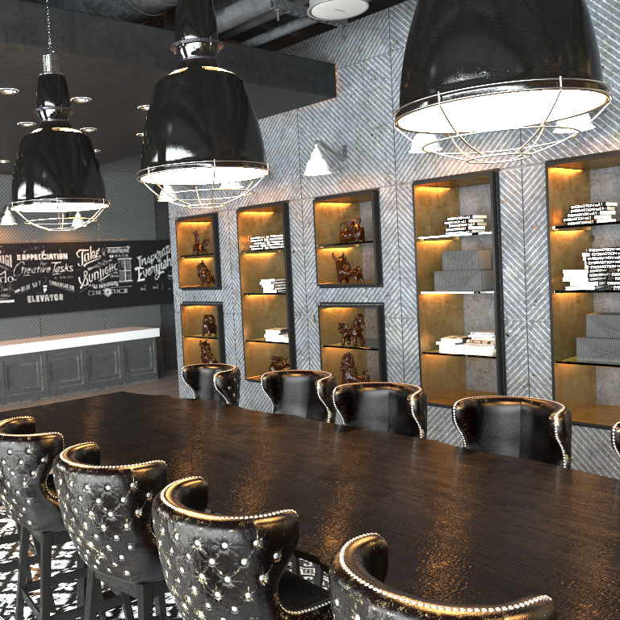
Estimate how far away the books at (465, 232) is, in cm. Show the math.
Opposite edges: (444, 234), (485, 231)
Actual size ≈ 32.3 cm
Apparent size = sqrt((485 - 444)^2 + (234 - 231)^2) = 41 px
Focal length ≈ 720 px
Distance = focal length * actual size / apparent size = 720 * 32.3 / 41 = 567.2 cm
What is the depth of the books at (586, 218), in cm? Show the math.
Opposite edges: (562, 220), (611, 216)
Actual size ≈ 33.7 cm
Apparent size = sqrt((611 - 562)^2 + (220 - 216)^2) = 49 px
Distance = focal length * actual size / apparent size = 720 * 33.7 / 49 = 495.2 cm
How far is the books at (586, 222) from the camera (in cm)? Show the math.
Opposite edges: (564, 222), (615, 221)
Actual size ≈ 35.5 cm
Apparent size = sqrt((615 - 564)^2 + (222 - 221)^2) = 51 px
Distance = focal length * actual size / apparent size = 720 * 35.5 / 51 = 501.2 cm
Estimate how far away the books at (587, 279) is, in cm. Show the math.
Opposite edges: (563, 279), (607, 279)
Actual size ≈ 30.4 cm
Apparent size = 607 - 563 = 44 px
Distance = focal length * actual size / apparent size = 720 * 30.4 / 44 = 497.5 cm
